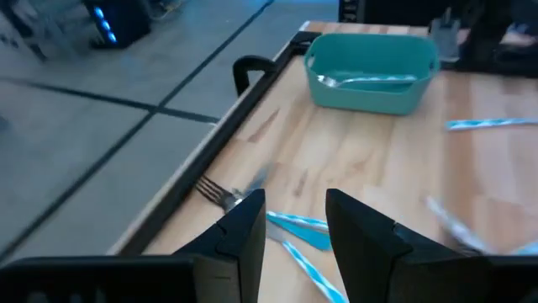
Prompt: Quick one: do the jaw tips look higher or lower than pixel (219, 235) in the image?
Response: higher

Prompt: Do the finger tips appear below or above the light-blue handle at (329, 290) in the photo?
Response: above

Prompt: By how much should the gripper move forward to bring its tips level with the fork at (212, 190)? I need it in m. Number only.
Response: 0.247

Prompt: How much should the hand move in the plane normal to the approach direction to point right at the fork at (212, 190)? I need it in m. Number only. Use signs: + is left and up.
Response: [+0.095, -0.124]

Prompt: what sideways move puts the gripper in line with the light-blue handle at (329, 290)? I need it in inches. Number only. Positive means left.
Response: -1.9

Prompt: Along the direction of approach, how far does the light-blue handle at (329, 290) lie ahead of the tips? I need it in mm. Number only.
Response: 115

